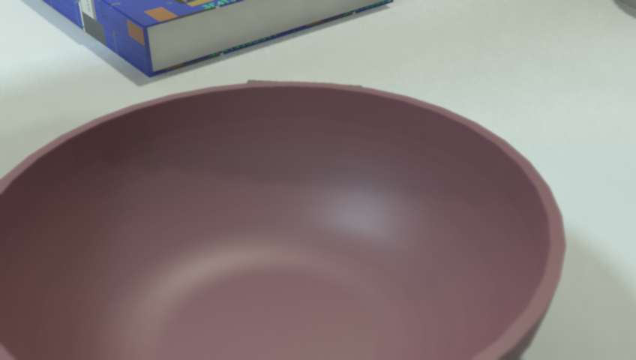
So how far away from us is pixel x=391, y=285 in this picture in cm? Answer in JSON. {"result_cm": 22.9}
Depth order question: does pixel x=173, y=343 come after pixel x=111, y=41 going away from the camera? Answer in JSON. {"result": false}
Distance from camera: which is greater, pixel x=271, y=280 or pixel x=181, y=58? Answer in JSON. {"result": "pixel x=181, y=58"}
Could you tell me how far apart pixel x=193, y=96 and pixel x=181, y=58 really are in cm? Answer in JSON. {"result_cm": 11.8}
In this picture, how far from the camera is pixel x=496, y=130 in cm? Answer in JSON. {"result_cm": 30.5}
